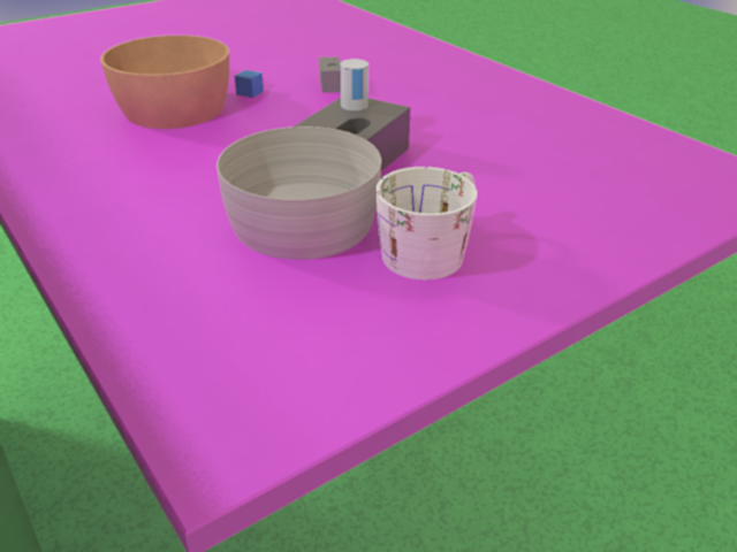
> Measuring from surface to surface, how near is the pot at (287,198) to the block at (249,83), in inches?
11.6 in.
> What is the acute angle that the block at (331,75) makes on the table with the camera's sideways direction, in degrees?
83°.
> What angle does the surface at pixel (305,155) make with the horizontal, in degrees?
84°.
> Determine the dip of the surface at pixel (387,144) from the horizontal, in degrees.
90°.
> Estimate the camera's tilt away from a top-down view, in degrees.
55°.
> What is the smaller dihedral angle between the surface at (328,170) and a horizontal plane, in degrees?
80°.
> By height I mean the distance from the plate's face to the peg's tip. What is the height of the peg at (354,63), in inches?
2.1 in.
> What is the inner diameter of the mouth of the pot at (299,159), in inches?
6.7 in.
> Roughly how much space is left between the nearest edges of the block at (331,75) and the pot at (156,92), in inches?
5.6 in.
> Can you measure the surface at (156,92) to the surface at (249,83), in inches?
6.8 in.
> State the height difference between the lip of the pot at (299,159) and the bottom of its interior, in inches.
2.7 in.
